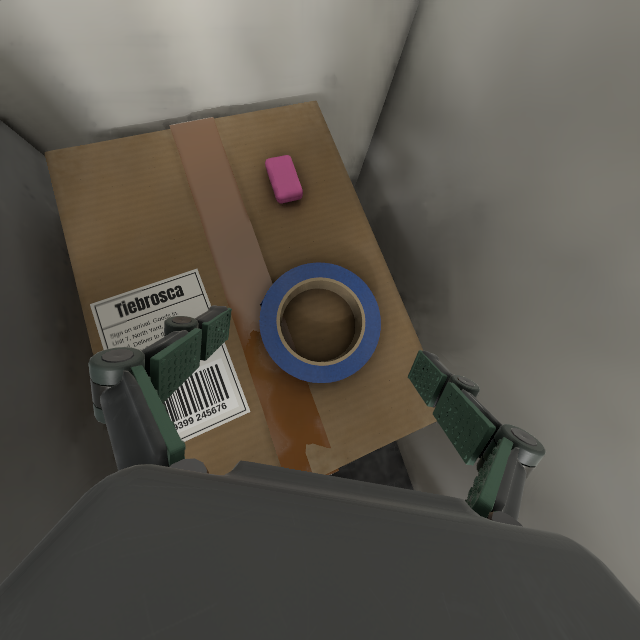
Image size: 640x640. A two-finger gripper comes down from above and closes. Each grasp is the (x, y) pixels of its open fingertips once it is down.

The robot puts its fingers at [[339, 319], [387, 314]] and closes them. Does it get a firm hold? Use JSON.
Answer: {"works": true}

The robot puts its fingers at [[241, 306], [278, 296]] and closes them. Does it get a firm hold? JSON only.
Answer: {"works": false, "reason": "finger_hits_object"}

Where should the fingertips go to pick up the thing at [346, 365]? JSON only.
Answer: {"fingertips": [[339, 337], [374, 362]]}

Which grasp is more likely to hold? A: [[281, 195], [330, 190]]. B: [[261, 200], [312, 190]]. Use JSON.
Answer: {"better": "B", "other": "finger_hits_object"}

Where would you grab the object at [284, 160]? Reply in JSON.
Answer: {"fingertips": [[261, 188], [306, 179]]}

